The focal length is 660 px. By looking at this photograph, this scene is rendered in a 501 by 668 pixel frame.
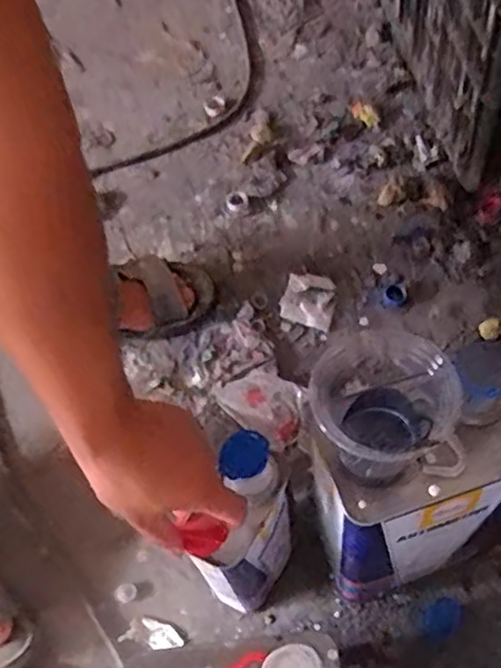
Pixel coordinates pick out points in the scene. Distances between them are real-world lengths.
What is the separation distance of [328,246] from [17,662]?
25.22 inches

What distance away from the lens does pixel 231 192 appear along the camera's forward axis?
1.00 meters

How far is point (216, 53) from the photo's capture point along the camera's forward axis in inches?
46.41

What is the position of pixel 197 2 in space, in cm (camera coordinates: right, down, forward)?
(-7.9, -54.9, 126.2)

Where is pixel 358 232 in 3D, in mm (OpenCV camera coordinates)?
(157, -138, 961)

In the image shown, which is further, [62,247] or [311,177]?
[311,177]

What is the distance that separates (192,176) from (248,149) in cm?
9.4

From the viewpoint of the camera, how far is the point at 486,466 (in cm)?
46.8

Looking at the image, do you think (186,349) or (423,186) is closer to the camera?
(186,349)

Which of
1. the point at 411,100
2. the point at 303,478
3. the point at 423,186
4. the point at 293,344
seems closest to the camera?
the point at 303,478

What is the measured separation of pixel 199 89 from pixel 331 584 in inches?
31.75

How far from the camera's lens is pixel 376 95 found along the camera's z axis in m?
1.10

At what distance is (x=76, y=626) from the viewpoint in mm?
682

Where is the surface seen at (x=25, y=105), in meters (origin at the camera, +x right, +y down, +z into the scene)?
(-0.088, -0.088, 0.298)

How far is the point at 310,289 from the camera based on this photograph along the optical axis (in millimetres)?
891

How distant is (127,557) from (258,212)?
0.51 metres

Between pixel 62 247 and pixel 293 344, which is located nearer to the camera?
pixel 62 247

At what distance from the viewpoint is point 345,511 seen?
461mm

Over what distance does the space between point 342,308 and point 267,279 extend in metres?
0.11

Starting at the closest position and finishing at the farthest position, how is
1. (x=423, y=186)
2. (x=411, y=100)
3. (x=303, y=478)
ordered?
(x=303, y=478), (x=423, y=186), (x=411, y=100)

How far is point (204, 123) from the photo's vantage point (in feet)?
3.63

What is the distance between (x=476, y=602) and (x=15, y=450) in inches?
22.01

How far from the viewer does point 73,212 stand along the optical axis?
0.34 meters
